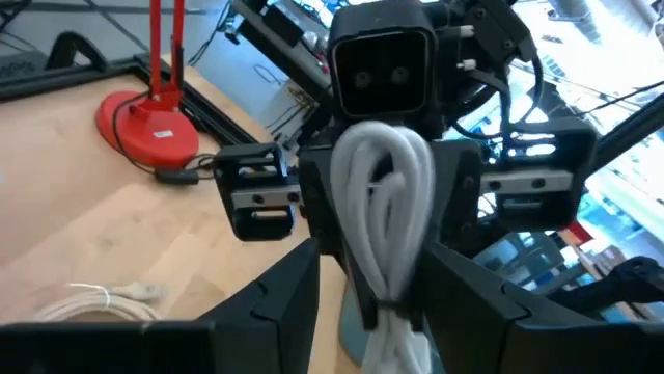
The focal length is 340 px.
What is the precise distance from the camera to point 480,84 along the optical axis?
0.215m

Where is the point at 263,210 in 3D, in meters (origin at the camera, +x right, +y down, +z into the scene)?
(-0.041, 0.011, 0.191)

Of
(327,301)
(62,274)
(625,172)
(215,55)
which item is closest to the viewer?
(62,274)

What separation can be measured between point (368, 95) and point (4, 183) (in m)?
0.395

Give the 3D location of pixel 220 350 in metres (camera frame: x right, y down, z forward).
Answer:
(-0.013, 0.018, 0.037)

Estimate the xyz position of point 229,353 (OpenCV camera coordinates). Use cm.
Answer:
(-1.3, 2.0, 4.0)

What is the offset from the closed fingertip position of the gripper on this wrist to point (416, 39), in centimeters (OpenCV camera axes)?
(2.7, -8.7, 4.1)

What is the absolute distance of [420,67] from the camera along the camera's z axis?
0.160 metres

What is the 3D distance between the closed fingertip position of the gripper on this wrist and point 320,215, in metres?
0.057

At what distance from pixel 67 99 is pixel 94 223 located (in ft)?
0.704

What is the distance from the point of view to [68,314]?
300 mm

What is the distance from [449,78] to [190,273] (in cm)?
37.2

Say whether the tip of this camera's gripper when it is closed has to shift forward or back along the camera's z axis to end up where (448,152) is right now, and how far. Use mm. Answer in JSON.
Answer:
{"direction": "forward", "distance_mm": 35}

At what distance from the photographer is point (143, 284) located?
14.04 inches

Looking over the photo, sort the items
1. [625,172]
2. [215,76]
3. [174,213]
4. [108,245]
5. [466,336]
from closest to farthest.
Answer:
[466,336] < [108,245] < [174,213] < [215,76] < [625,172]

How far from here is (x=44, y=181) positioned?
0.370 meters

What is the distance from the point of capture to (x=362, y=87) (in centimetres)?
17.0

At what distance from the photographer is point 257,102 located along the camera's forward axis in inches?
105.56

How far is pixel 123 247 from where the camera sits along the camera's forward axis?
383mm

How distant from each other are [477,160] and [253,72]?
3.189 m

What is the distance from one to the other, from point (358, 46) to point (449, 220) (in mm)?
91

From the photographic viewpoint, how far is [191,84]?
0.713m

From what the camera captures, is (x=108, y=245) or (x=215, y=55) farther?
(x=215, y=55)

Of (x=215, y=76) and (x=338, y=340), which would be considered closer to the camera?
(x=338, y=340)

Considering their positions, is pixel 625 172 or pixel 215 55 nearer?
pixel 215 55

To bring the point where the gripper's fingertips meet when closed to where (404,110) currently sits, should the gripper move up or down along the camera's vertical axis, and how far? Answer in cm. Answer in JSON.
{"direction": "up", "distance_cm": 6.1}

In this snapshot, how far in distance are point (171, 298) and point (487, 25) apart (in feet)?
1.314
